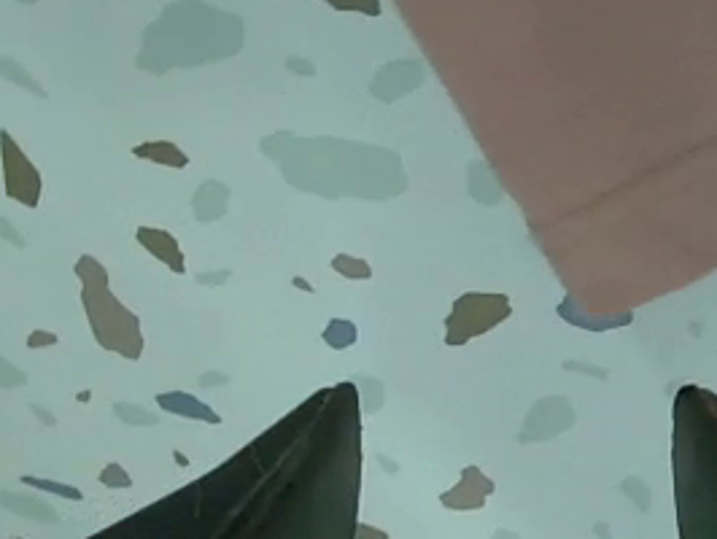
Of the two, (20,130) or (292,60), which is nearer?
(292,60)

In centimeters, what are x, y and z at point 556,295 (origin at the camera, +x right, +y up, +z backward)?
(4.2, -0.5, -22.0)

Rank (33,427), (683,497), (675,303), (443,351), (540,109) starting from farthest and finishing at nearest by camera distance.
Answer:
(33,427) > (443,351) > (675,303) > (540,109) > (683,497)

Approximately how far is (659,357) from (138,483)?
0.473 ft

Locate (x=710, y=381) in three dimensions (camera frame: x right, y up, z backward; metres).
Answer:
(0.079, -0.025, -0.230)

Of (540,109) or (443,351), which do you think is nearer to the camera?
(540,109)

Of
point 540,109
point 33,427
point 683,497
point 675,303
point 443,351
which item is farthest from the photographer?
point 33,427

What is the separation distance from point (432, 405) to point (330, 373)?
25mm

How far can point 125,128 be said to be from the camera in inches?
8.31

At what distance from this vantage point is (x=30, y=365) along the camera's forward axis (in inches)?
10.44

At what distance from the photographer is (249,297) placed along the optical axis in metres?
0.237

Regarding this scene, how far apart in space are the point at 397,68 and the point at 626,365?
0.286 feet

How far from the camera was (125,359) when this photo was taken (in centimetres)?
25.8

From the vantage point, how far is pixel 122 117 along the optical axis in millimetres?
210

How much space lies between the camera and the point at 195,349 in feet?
0.825

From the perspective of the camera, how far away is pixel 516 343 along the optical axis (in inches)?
9.14

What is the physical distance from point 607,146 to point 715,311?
0.048m

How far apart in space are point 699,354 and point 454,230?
62mm

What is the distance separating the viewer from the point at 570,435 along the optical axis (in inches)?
9.86

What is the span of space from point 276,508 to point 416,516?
0.189 meters

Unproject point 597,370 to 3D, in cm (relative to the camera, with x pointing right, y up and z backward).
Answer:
(5.4, -2.3, -23.3)

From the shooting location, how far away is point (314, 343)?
0.243 meters

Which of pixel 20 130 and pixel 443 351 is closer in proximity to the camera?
pixel 20 130
